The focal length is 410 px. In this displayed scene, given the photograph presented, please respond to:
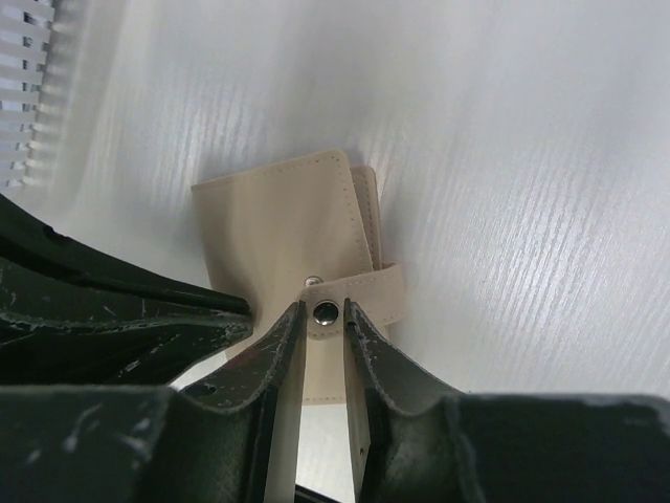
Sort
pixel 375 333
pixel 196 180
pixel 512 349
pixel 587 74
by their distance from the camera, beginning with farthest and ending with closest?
pixel 196 180, pixel 512 349, pixel 587 74, pixel 375 333

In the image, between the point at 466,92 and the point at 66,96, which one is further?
the point at 66,96

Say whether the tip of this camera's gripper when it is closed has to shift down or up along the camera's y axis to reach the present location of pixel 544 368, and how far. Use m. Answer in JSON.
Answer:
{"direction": "down", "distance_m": 0.026}

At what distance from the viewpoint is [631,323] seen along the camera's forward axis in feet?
0.51

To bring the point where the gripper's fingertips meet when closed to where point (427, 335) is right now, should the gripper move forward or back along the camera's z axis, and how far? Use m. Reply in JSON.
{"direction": "forward", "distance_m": 0.027}

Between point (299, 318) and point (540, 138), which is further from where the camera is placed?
point (540, 138)

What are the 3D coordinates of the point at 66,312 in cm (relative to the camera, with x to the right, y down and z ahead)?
(-7.3, 1.6, 11.0)

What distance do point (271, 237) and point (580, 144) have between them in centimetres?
12.1

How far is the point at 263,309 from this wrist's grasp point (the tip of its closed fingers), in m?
0.04

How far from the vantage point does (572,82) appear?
144 millimetres

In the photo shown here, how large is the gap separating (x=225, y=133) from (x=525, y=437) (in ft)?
0.57

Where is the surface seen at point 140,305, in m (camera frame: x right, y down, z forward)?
(-0.064, 0.017, 0.134)

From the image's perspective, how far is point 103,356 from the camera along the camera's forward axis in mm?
136

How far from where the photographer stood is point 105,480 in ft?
0.10

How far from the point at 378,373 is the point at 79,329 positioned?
88 mm

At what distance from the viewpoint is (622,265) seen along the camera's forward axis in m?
0.15

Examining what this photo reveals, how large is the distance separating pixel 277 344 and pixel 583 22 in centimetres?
14.8

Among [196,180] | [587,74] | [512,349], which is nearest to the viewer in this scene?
[587,74]

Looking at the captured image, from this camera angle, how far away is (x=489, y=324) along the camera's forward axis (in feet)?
0.55

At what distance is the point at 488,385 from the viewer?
0.568ft

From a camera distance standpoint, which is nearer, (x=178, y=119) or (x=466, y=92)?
(x=466, y=92)

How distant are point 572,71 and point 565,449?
0.15 meters

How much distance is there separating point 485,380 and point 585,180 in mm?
89

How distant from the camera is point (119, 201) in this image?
201 mm

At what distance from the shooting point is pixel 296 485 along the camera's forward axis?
0.21 meters

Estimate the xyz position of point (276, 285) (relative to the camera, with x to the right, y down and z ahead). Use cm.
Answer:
(-2.4, 1.3, 17.3)

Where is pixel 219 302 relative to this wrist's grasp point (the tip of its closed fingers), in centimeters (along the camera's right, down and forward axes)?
(-4.3, -0.1, 1.5)
